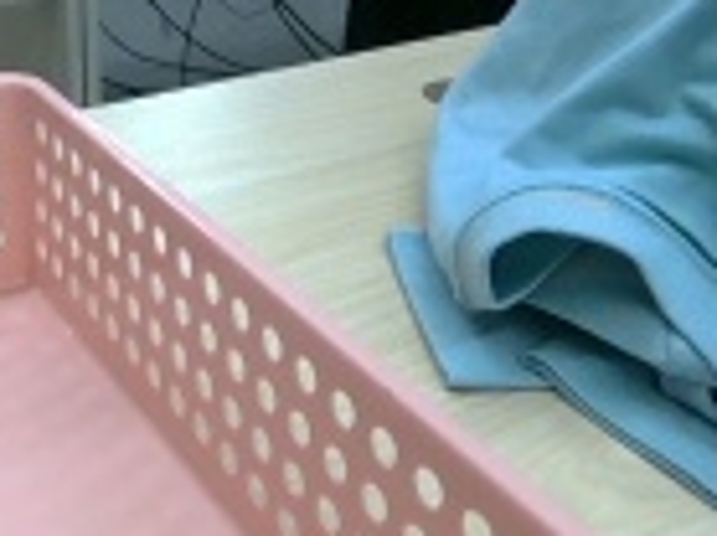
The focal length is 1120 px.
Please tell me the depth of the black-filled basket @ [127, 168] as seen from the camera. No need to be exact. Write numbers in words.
can't see any black-filled basket
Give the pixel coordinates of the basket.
[322, 507]
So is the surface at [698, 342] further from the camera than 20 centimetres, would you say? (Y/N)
Y
